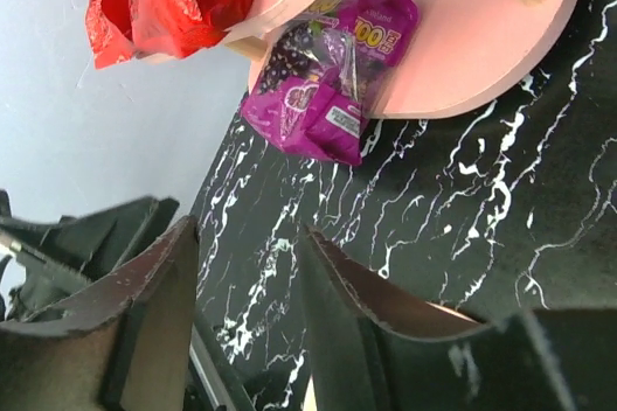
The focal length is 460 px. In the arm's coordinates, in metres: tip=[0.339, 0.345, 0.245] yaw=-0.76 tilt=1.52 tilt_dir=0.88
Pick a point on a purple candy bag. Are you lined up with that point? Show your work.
Purple candy bag: at (309, 104)
Where the gripper would land if lowered straight down: (567, 340)
Gap right in the picture ≈ -0.093 m
Gap up in the picture ≈ 0.205 m
Picture right, in the arm's axes = (cos(yaw), sin(yaw)) = (cos(-0.76), sin(-0.76)) = (0.725, -0.689)
Picture up, in the arm's axes = (-sin(yaw), cos(yaw)) = (0.689, 0.725)
Move = gap right * picture right + gap up * picture up = -0.093 * (0.725, -0.689) + 0.205 * (0.689, 0.725) = (0.074, 0.213) m
Target = tip + move = (0.339, 0.345) + (0.074, 0.213) = (0.413, 0.558) m
Length of the move = sqrt(0.074^2 + 0.213^2) = 0.225 m
Lined up (within 0.02 m)? 0.225 >= 0.02, so no
